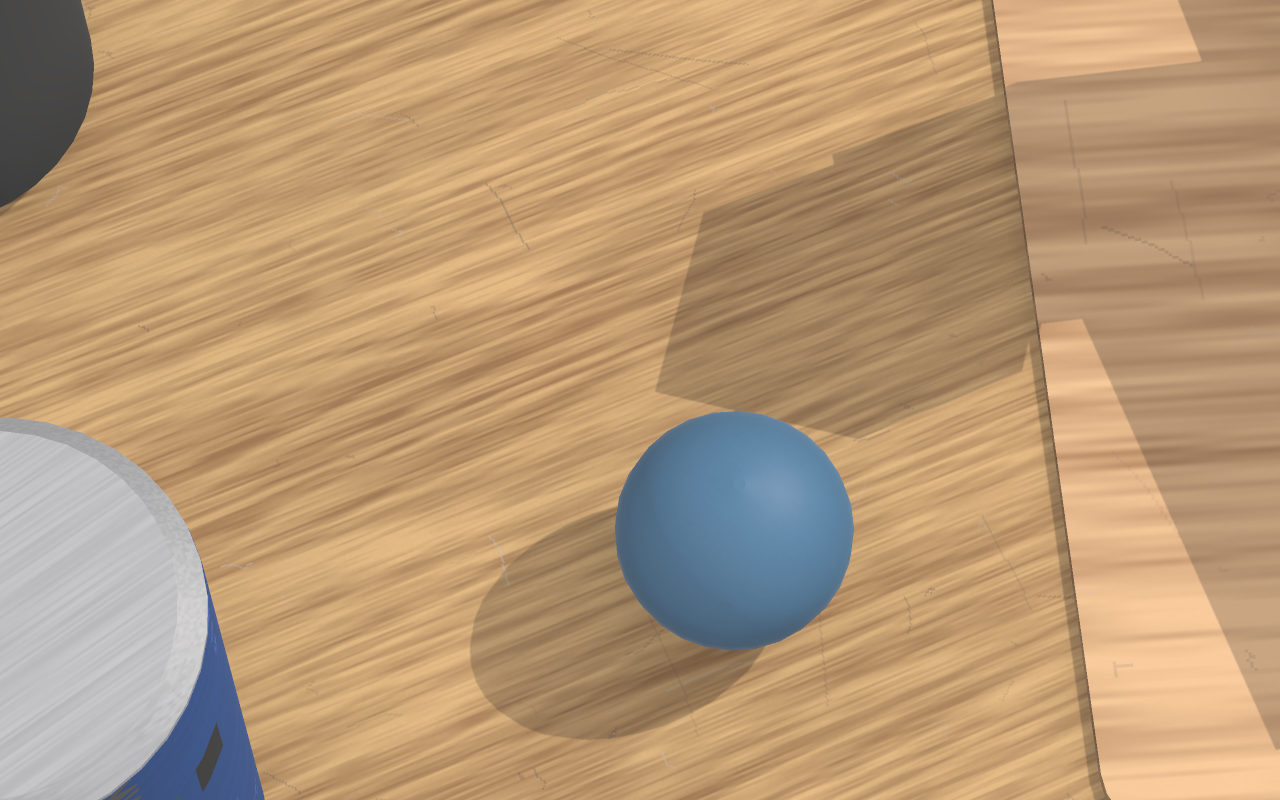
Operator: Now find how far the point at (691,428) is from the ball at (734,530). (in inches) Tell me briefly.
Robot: It's about 0.9 inches.
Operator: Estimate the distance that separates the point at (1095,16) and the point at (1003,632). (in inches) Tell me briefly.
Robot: Around 5.2 inches, point to point.
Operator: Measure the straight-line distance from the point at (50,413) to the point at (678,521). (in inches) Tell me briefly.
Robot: I get 5.1 inches.
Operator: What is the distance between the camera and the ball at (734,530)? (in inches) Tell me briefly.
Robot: Roughly 23.7 inches from the viewpoint.
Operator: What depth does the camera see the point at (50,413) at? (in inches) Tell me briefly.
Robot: It's about 25.8 inches away.
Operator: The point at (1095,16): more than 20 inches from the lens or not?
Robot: yes
